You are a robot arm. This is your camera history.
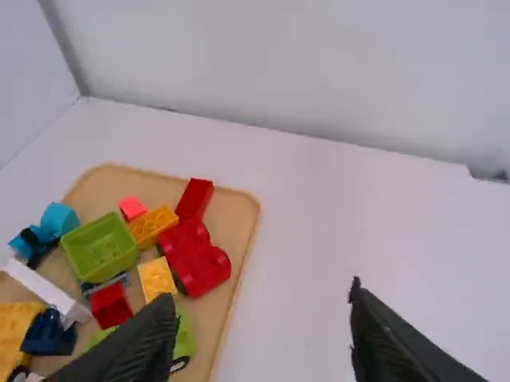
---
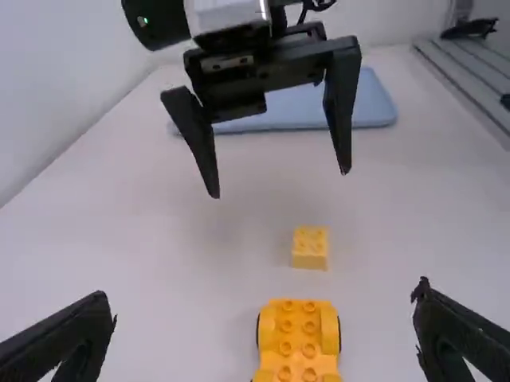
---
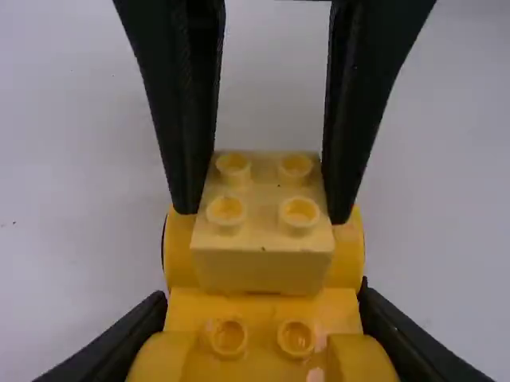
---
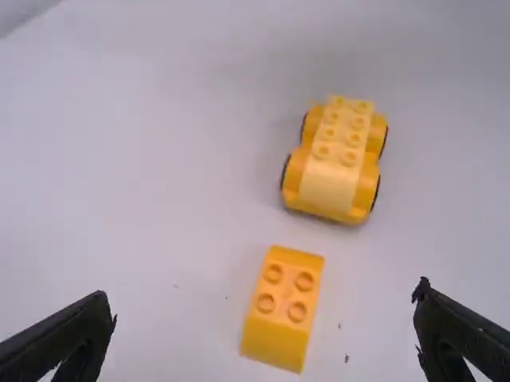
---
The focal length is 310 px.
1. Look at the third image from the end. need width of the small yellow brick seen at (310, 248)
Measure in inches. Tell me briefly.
That'd be about 1.3 in.
